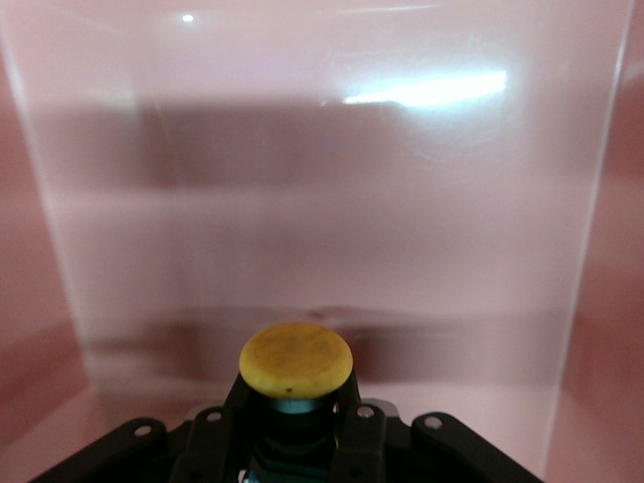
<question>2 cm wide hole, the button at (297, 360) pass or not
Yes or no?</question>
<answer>no</answer>
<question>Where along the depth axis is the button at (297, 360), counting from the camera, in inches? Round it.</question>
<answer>5</answer>
